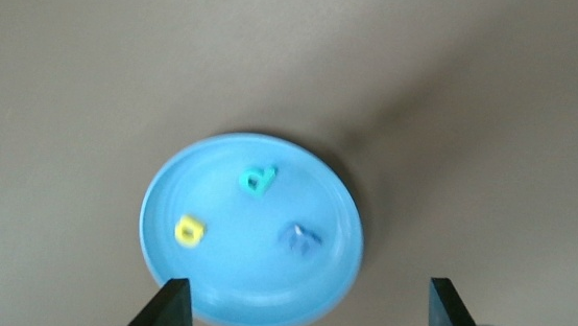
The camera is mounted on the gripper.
[INFO] range to the blue plate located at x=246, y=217 from gripper tips: 22.9 cm
